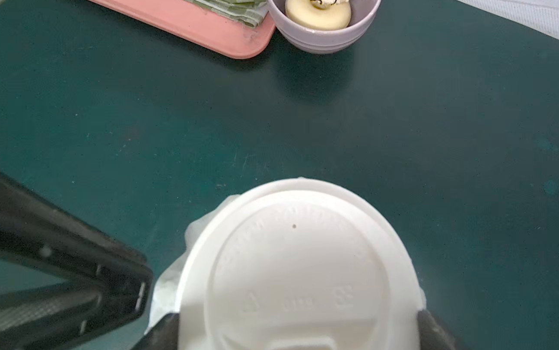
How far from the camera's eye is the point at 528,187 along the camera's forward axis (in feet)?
0.988

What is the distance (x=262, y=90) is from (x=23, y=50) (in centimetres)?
27.6

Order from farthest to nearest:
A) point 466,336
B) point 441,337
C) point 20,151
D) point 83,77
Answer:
point 83,77 > point 20,151 > point 466,336 > point 441,337

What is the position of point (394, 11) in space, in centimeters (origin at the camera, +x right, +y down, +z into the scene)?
(14.5, -19.0, 35.5)

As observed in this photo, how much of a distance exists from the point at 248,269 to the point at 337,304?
1.19 inches

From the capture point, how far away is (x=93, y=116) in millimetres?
316

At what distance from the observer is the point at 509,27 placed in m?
0.355

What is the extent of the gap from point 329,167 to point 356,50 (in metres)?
0.143

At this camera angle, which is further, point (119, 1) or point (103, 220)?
point (119, 1)

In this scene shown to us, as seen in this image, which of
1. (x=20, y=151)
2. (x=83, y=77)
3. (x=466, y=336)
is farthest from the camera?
(x=83, y=77)

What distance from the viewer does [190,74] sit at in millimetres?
331

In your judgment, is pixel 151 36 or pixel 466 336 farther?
pixel 151 36

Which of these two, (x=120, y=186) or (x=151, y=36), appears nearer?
(x=120, y=186)

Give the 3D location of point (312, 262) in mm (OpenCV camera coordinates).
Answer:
(11, 27, 97)

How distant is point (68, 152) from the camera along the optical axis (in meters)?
0.306

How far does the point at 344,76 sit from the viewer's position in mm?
333

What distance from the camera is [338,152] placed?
1.014 ft

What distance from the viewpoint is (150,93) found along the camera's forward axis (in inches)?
12.77

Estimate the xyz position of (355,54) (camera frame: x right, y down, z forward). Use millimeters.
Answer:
(91, -134, 341)

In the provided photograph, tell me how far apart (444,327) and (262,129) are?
254mm

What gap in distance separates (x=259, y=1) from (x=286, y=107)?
0.123 metres

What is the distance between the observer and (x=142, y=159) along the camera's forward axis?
30.5 centimetres

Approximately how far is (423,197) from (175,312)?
0.270m
